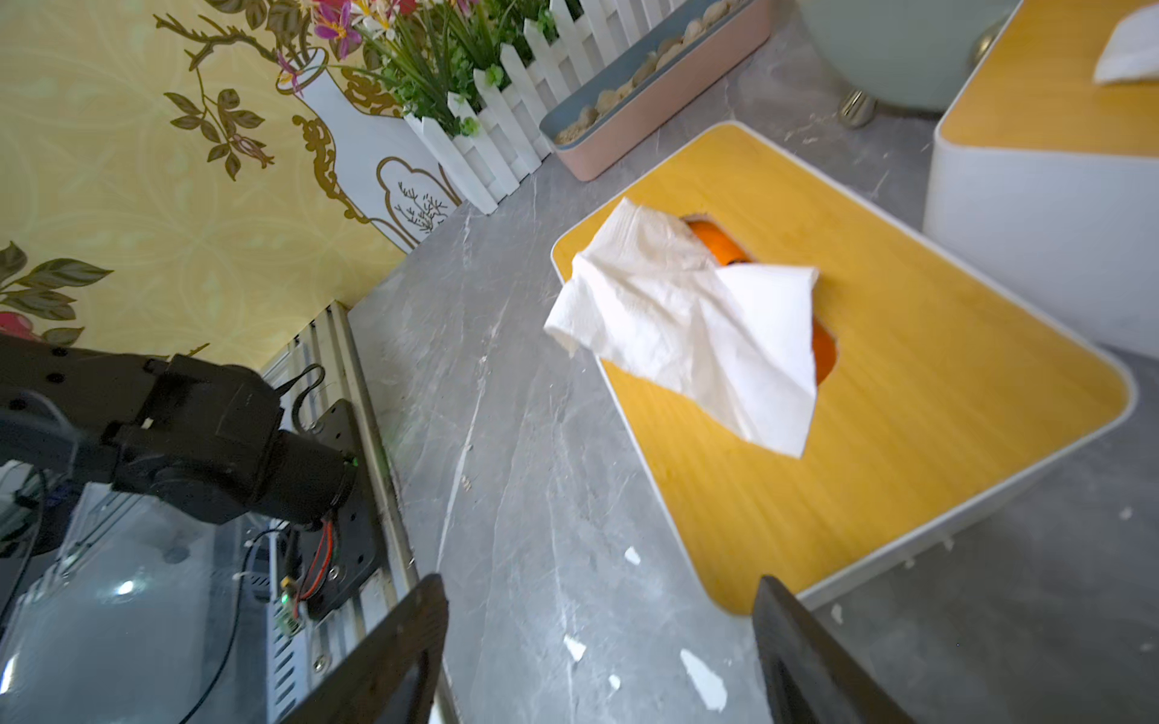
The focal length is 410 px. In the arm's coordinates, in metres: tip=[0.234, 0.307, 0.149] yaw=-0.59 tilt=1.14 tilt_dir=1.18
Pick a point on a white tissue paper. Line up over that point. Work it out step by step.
White tissue paper: pixel (706, 327)
Where the gripper would land: (705, 643)
Error right in the image ≈ 0.034 m
Error up in the image ≈ 0.091 m
Image right, in the arm's axes = (cos(yaw), sin(yaw)) = (cos(-0.59), sin(-0.59)) = (0.831, -0.556)
Image up, in the arm's axes = (-sin(yaw), cos(yaw)) = (0.556, 0.831)
Move = error right × image right + error up × image up = 0.034 × (0.831, -0.556) + 0.091 × (0.556, 0.831) = (0.079, 0.057) m
Target = tip + move = (0.234, 0.307) + (0.079, 0.057) = (0.313, 0.364) m
Distance to move = √(0.079² + 0.057²) = 0.097 m
Lined up before the move (within 0.02 m)? 0.097 ≥ 0.02, so no
